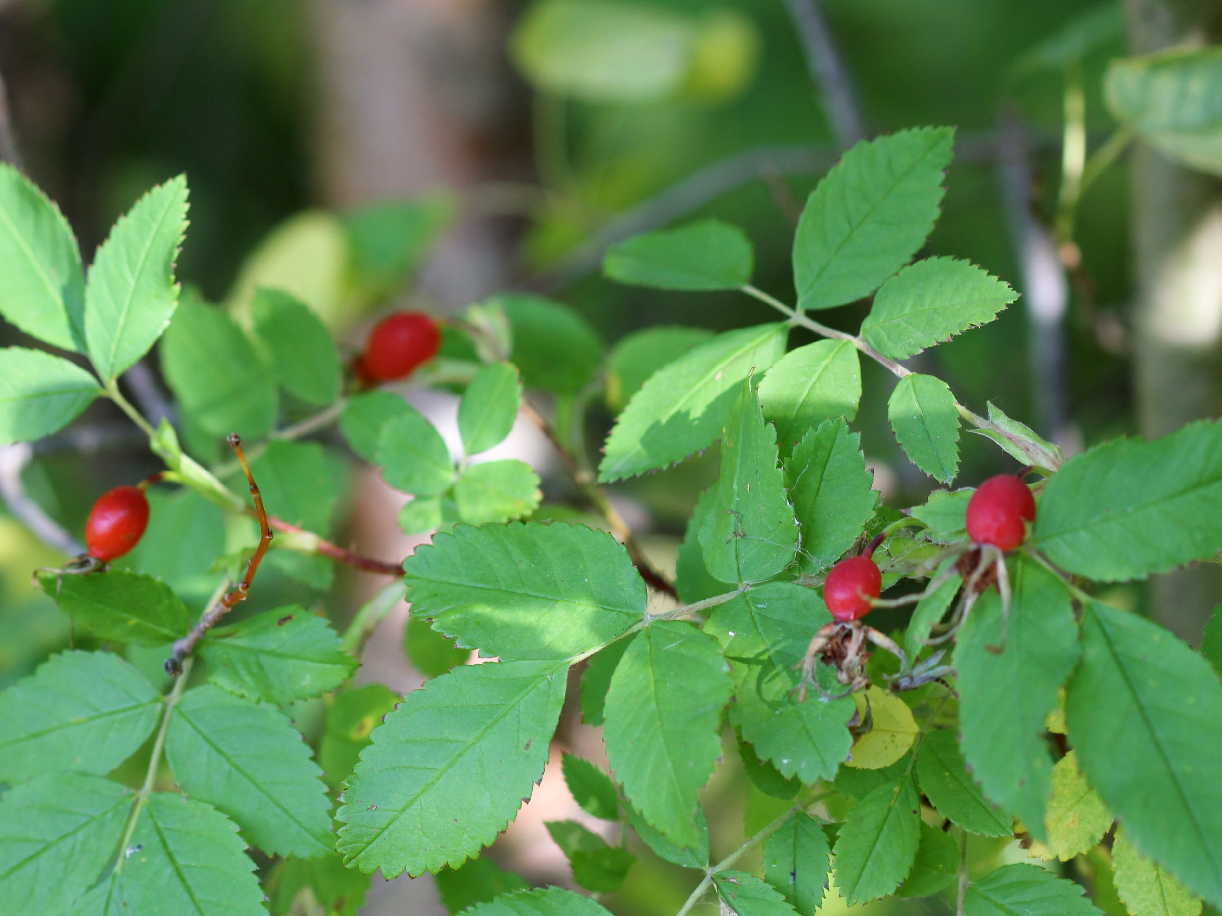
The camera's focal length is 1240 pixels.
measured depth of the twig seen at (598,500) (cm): 19.7
